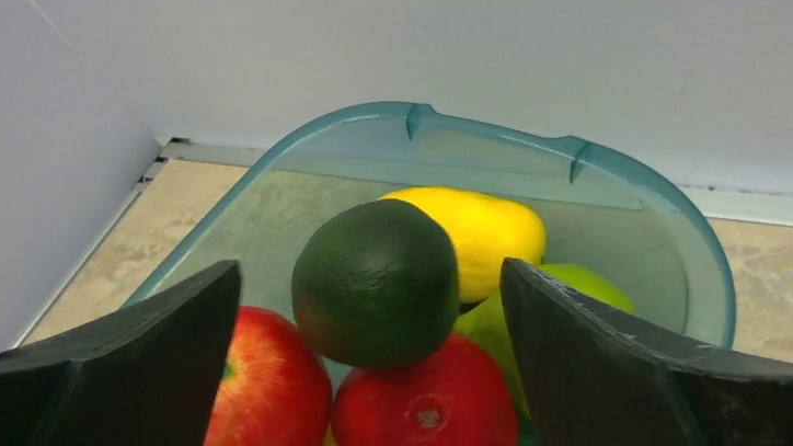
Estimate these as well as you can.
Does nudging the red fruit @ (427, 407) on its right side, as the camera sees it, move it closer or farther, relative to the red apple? Closer.
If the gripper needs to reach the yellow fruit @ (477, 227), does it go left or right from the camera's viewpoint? Right.
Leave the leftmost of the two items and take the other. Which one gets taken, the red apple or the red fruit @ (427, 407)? The red fruit.
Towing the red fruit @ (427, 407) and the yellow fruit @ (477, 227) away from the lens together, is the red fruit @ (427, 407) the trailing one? Yes.
